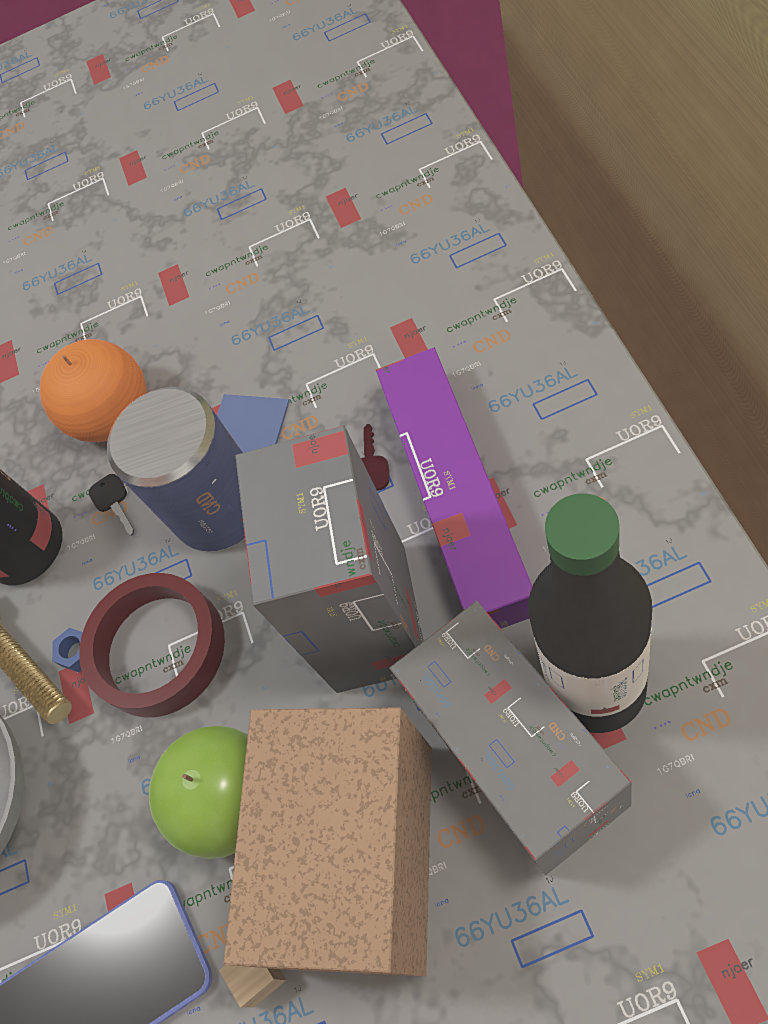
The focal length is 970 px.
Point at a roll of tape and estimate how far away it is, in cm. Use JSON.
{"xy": [114, 617], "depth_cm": 68.1}
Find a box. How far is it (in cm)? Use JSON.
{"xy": [514, 737], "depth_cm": 52.3}
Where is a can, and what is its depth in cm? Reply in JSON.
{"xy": [180, 466], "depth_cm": 60.5}
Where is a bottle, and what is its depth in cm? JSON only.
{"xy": [591, 616], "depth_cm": 44.1}
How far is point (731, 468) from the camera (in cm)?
113.7
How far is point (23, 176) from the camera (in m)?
0.933
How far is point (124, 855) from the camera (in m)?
0.617
